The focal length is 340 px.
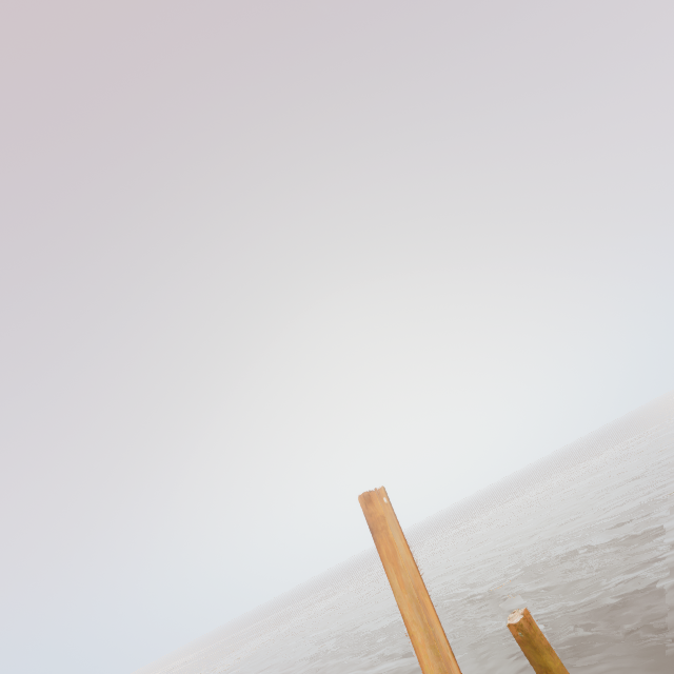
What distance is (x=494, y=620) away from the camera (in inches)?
677

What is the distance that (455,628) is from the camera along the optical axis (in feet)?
62.2

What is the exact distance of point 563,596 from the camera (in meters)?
15.8

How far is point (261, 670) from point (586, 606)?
122 ft

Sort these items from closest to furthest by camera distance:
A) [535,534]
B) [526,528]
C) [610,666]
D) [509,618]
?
1. [509,618]
2. [610,666]
3. [535,534]
4. [526,528]

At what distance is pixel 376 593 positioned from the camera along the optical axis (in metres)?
47.3

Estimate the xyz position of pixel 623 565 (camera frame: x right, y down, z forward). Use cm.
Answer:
(1350, 1072, 1585)

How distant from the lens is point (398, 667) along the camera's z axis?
17.7 m

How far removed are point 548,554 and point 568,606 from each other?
10746 millimetres

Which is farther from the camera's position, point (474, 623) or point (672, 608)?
point (474, 623)

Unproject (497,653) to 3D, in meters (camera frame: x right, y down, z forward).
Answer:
(6.59, 12.98, 13.82)

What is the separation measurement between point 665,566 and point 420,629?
1706 centimetres

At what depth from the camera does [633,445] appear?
63.4m

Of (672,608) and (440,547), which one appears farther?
(440,547)

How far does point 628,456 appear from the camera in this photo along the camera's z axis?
52.7m

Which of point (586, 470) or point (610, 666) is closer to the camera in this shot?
point (610, 666)

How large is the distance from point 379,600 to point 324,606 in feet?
112

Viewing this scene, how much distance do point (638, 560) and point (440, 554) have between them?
44.4 metres

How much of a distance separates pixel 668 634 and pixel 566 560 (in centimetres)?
1249

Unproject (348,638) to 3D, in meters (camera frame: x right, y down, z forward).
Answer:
(0.97, 26.52, 29.62)

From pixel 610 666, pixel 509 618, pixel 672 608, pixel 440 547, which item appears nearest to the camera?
pixel 509 618

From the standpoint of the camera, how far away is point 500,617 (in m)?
17.2

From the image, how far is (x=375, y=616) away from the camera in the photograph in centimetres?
3275
